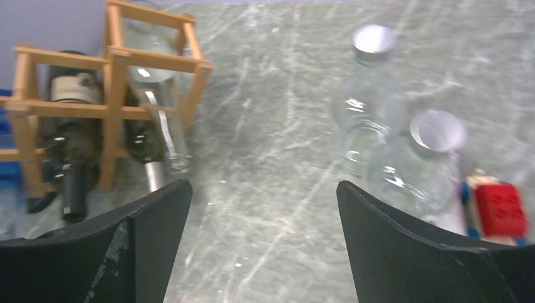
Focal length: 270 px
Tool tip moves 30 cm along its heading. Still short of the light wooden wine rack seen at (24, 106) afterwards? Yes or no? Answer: no
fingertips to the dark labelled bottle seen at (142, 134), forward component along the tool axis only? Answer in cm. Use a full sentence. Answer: Measured along the approach axis, the fingertips are short of the dark labelled bottle seen at (142, 134) by 23 cm.
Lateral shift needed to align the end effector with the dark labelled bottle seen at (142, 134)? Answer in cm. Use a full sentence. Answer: Compared with the fingertips, the dark labelled bottle seen at (142, 134) sits off to the side by 21 cm to the left.
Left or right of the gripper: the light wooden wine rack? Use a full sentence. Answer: To reach the light wooden wine rack, the hand has to go left.
